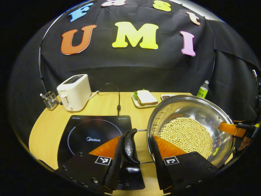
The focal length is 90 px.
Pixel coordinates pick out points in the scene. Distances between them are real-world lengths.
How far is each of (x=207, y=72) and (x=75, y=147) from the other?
135.2 cm

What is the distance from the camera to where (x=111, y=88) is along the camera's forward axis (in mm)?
732

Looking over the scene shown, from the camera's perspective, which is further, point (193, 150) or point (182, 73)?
point (182, 73)

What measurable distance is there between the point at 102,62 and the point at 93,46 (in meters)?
0.182

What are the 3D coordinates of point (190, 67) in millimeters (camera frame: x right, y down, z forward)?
(612, -362, 690)

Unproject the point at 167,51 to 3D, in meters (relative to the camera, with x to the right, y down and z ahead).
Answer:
(0.312, -0.461, 0.606)

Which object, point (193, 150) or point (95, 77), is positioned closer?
point (193, 150)

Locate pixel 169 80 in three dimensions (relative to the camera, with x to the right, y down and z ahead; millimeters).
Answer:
(370, -189, 751)

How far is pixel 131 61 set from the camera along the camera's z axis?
63.4 cm

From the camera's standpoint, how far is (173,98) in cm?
21.5

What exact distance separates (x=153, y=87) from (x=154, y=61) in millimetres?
269

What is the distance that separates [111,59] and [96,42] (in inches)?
8.68

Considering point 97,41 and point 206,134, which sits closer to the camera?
point 206,134

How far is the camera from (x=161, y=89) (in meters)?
0.789

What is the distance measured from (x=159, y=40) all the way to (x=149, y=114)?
680 millimetres

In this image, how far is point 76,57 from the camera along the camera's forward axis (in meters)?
0.539

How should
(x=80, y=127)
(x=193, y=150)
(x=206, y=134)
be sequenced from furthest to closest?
1. (x=80, y=127)
2. (x=206, y=134)
3. (x=193, y=150)

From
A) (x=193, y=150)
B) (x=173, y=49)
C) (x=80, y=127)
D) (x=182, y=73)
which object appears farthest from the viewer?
(x=182, y=73)

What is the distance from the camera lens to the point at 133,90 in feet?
2.522

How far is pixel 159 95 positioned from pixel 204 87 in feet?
1.153

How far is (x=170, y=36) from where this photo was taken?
52.5cm

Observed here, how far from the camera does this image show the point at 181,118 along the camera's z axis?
0.761 feet

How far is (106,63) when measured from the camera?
61.9 centimetres
